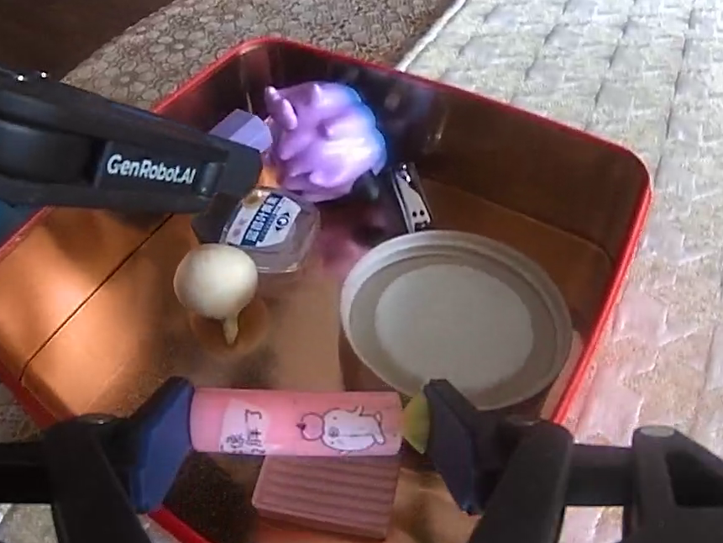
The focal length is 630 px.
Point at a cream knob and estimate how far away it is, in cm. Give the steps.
Location: (214, 280)
Edge pixels: (177, 269), (250, 303)
Span in pixels = sqrt((250 - 177)**2 + (303 - 269)**2) = 81 px
Physical span ~ 3.0 cm
Depth = focal length * physical span / span in pixels = 630 * 3.0 / 81 = 23.3 cm
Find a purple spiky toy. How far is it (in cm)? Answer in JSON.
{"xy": [326, 144], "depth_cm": 23.9}
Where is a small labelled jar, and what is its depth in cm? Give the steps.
Location: (260, 224)
Edge pixels: (234, 209), (308, 251)
Span in pixels = sqrt((308 - 234)**2 + (251 - 209)**2) = 85 px
Physical span ~ 3.5 cm
Depth = focal length * physical span / span in pixels = 630 * 3.5 / 85 = 25.9 cm
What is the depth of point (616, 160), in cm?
20.3
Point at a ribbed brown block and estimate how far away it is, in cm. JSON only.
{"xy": [330, 492], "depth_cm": 17.8}
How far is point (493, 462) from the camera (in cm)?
9.1
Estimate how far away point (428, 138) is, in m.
0.257
